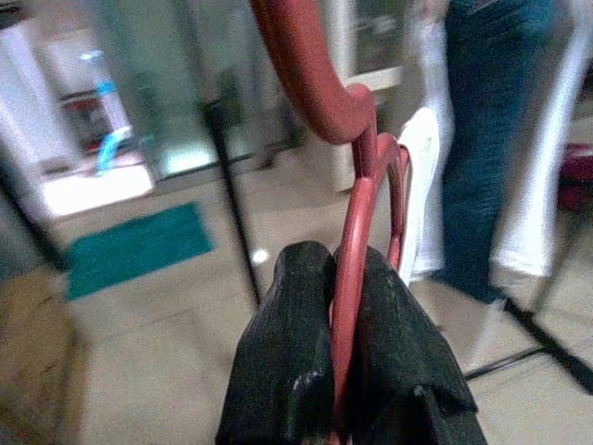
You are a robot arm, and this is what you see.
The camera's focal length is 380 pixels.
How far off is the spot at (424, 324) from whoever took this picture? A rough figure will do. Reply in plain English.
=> It's about 0.06 m away.
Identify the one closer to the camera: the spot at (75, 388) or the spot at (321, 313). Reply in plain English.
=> The spot at (321, 313), I think.
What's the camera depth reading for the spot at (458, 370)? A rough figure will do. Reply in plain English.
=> Estimated at 0.06 m.
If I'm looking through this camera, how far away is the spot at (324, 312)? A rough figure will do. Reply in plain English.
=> Looks like 0.07 m.
